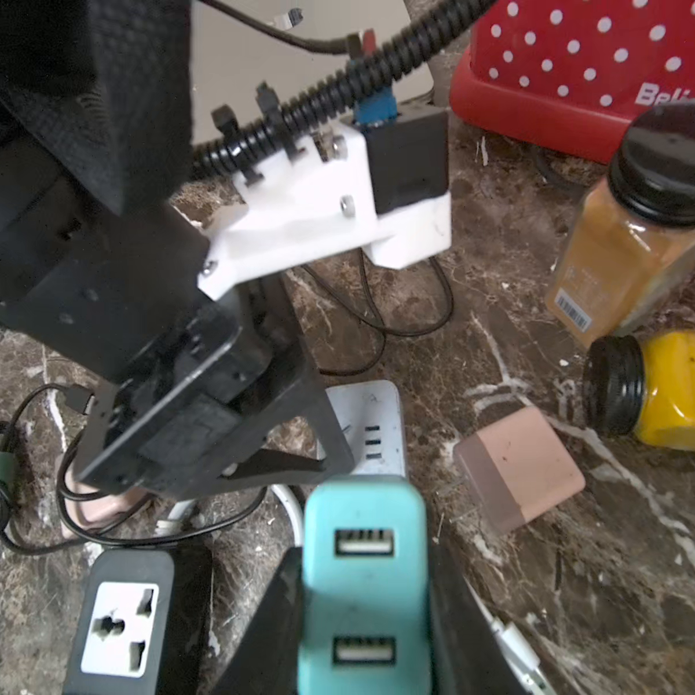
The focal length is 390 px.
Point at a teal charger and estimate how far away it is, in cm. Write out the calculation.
Location: (364, 638)
Edge pixels: (303, 585), (427, 585)
Size in the image = 427 - 303 = 124 px
Actual size: about 2.5 cm
Distance from the camera = focal length * actual size / size in the image = 390 * 2.5 / 124 = 7.9 cm
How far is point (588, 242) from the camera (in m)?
0.17
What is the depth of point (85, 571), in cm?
22.7
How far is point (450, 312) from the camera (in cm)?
23.7
